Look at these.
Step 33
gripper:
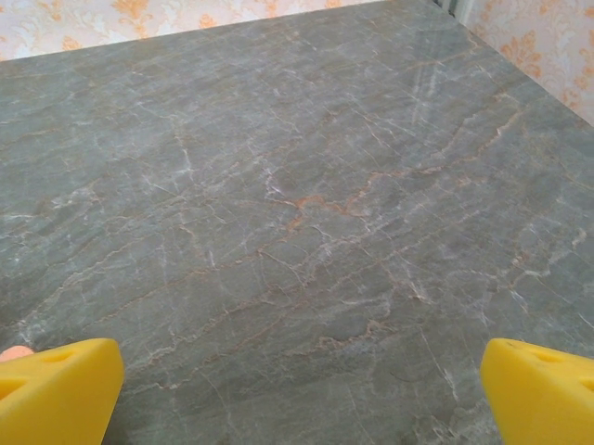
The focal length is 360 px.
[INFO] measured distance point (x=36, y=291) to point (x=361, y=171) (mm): 192
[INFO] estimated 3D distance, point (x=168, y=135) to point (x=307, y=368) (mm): 190
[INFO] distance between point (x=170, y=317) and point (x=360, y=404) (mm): 95
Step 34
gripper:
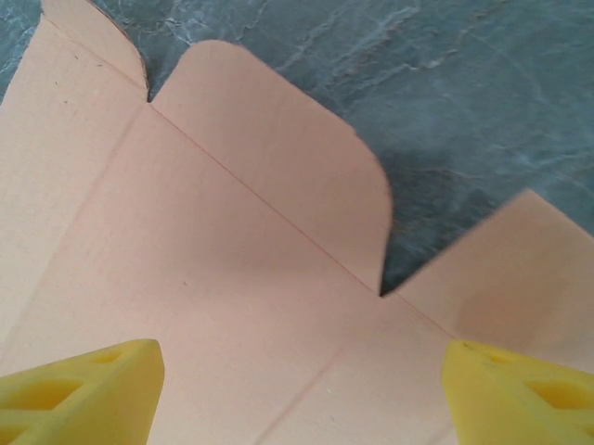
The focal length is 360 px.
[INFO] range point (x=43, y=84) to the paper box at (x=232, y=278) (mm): 104
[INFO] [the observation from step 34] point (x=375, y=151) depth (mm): 107
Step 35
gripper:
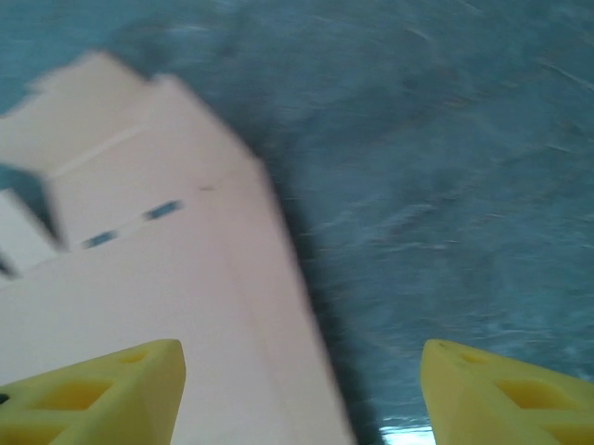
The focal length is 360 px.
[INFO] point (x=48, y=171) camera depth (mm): 208
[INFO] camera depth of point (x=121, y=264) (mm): 195
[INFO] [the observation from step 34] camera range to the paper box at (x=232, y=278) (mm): 123
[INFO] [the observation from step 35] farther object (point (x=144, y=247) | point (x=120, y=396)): point (x=144, y=247)
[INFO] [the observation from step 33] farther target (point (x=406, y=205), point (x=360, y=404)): point (x=406, y=205)
